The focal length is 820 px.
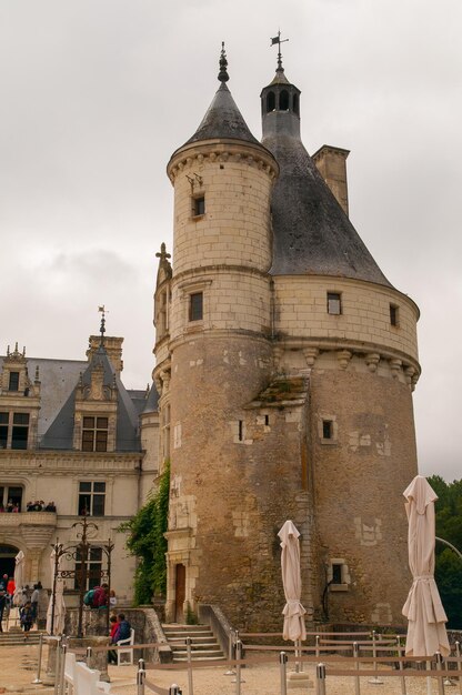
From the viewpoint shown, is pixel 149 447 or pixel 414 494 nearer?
pixel 414 494

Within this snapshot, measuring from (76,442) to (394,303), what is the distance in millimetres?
18460

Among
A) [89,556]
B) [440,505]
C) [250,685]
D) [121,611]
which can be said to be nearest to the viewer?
[250,685]

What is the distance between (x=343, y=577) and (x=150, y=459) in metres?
16.9

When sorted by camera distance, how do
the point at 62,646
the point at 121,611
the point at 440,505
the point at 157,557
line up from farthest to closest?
the point at 440,505 > the point at 157,557 > the point at 121,611 > the point at 62,646

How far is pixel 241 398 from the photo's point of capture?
79.7 ft

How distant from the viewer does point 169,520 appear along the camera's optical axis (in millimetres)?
24828

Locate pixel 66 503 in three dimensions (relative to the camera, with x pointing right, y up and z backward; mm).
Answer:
(-7718, -7302, -38406)

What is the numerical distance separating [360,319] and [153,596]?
446 inches

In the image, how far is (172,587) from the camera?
2398 cm

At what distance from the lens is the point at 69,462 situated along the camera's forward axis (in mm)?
39062

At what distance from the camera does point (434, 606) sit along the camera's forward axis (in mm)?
12945

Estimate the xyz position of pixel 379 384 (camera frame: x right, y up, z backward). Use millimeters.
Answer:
(4829, -1212, -26734)

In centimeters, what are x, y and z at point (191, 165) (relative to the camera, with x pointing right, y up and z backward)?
(-128, 588, -2659)

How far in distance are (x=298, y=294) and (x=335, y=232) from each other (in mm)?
4310

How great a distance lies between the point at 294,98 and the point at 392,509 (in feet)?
57.2

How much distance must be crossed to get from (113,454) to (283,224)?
1608 cm

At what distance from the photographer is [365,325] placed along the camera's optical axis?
87.6 ft

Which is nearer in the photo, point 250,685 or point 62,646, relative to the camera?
point 62,646

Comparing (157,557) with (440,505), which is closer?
(157,557)

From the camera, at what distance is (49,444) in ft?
129

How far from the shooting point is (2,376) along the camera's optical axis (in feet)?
131

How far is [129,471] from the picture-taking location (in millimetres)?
39500
